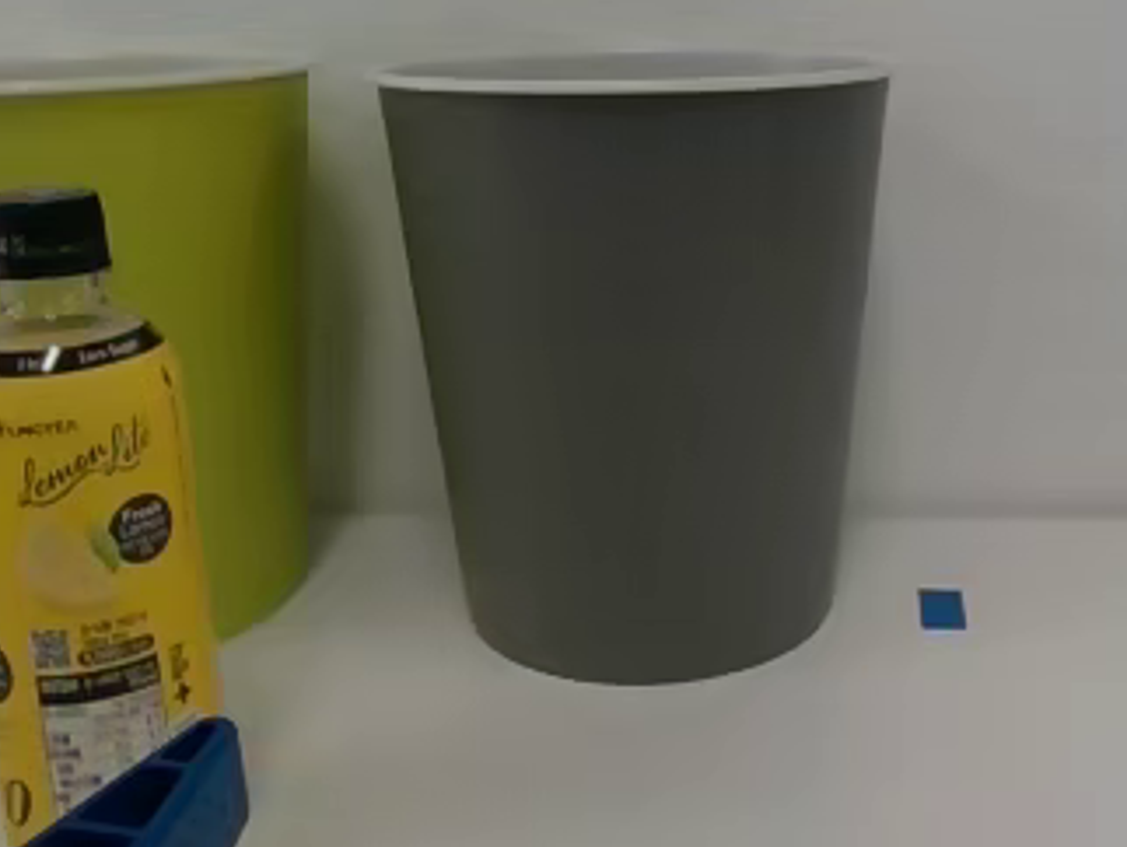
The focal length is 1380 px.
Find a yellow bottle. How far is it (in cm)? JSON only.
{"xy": [71, 572], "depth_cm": 36.9}
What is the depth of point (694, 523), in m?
0.512
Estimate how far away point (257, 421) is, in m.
0.558
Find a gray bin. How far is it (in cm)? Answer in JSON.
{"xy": [638, 383], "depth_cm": 48.9}
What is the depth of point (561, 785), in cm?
46.6
